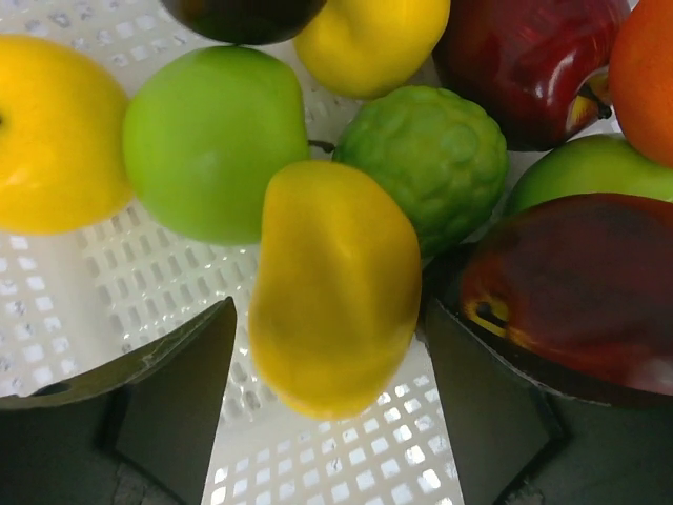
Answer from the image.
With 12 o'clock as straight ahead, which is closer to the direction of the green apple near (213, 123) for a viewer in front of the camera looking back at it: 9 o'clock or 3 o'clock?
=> 3 o'clock
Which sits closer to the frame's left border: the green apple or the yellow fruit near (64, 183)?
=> the yellow fruit
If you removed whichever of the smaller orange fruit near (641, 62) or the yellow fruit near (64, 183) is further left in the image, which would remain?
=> the smaller orange fruit
